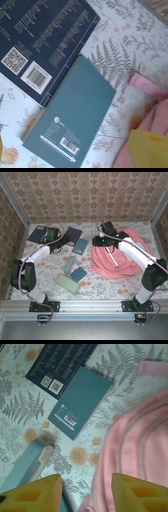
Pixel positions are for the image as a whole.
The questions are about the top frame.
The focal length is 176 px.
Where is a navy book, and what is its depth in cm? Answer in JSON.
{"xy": [27, 34], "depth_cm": 22.2}
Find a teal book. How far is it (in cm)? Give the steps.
Position in the image: (72, 124)
Edges: (47, 162), (102, 76)
Size in the image = √((102 - 47)² + (162 - 76)²) = 102 px
Physical size ≈ 14.8 cm
Depth = focal length × physical size / size in the image = 176 × 14.8 / 102 = 25.5 cm
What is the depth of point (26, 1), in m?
0.225
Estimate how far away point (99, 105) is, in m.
0.268
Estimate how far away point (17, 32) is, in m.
0.214
